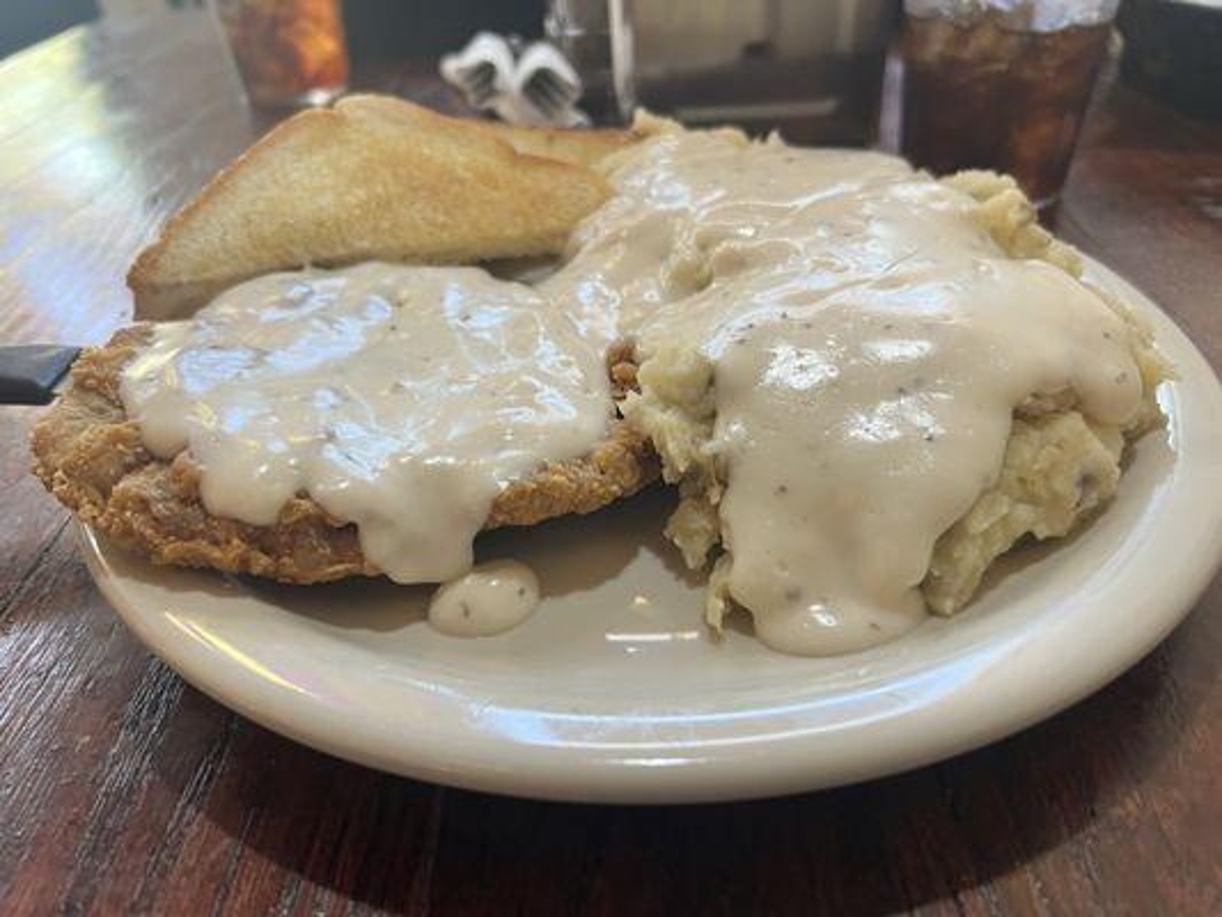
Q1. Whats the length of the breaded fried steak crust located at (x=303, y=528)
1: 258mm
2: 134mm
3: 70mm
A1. 2

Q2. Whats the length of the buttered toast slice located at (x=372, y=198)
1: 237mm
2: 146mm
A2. 2

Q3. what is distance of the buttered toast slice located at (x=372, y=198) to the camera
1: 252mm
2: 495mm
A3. 2

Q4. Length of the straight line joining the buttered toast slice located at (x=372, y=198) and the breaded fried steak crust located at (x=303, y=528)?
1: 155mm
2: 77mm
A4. 1

